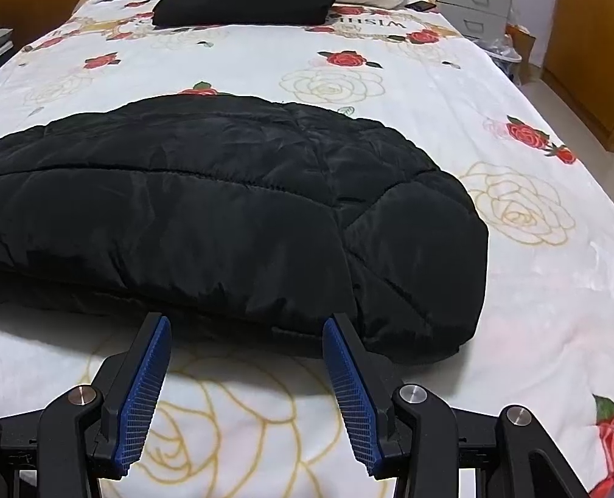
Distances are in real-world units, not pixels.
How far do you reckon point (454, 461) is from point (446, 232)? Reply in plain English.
0.178 meters or so.
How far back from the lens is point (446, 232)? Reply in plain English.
The camera is 0.222 meters from point (446, 232).
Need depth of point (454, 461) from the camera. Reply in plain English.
Approximately 0.060 meters.
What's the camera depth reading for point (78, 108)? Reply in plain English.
0.552 meters.
